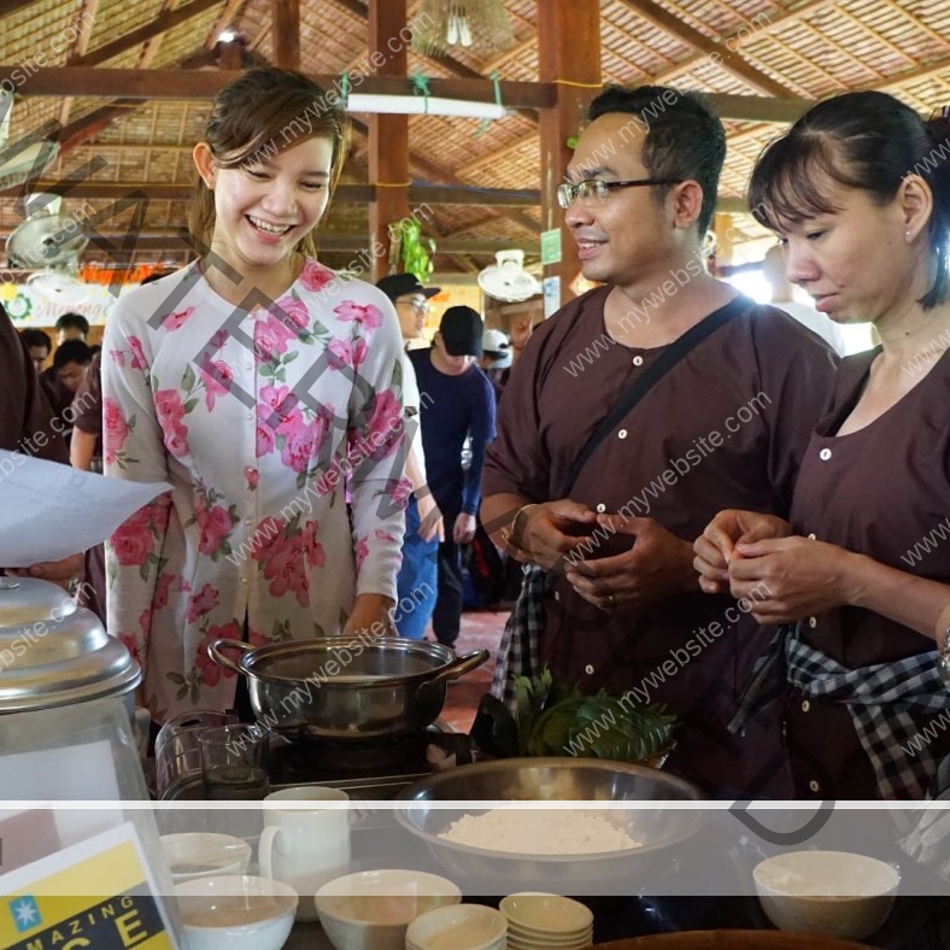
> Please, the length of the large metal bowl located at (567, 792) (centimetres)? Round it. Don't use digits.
thirty-six centimetres
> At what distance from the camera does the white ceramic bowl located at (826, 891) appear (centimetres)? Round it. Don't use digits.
one hundred fifty centimetres
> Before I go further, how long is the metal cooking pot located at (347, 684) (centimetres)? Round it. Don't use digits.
thirty-eight centimetres
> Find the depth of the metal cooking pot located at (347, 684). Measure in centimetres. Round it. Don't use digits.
one hundred eighty-seven centimetres
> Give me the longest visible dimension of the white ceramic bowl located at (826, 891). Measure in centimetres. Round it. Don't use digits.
fifteen centimetres
